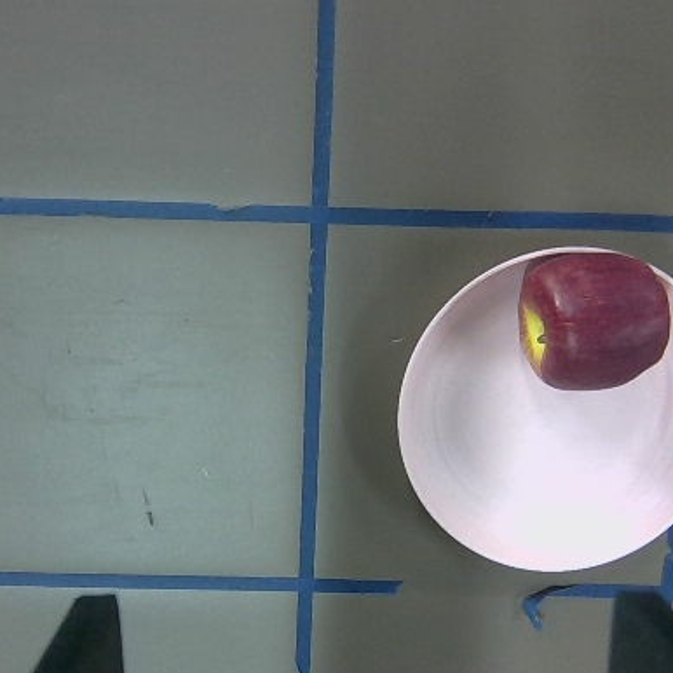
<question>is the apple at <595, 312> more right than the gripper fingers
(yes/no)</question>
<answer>yes</answer>
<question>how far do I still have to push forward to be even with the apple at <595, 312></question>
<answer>27.3 cm</answer>
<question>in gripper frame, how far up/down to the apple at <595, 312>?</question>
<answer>up: 3.7 cm</answer>
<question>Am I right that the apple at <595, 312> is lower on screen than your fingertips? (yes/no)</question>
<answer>no</answer>
